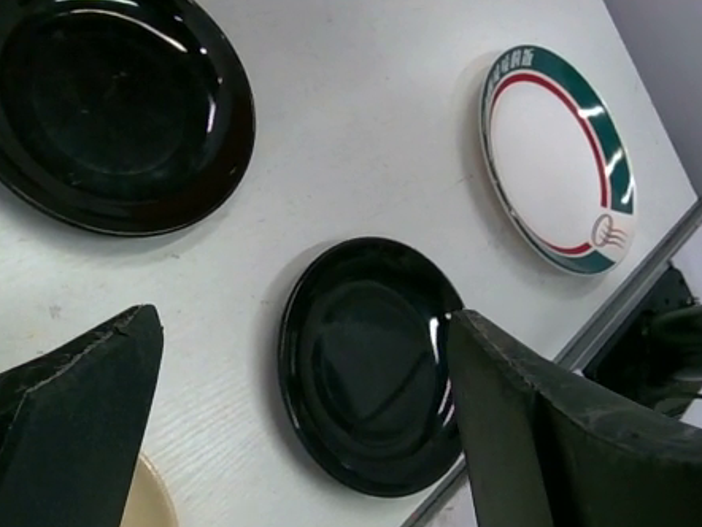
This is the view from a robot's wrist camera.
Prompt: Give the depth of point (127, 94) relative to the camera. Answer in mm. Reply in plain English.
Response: The camera is 315 mm from point (127, 94).

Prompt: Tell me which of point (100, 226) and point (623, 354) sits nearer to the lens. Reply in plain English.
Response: Point (100, 226) sits closer.

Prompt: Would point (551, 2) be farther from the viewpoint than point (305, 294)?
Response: Yes

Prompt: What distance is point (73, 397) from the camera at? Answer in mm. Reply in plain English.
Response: 100 mm, roughly.

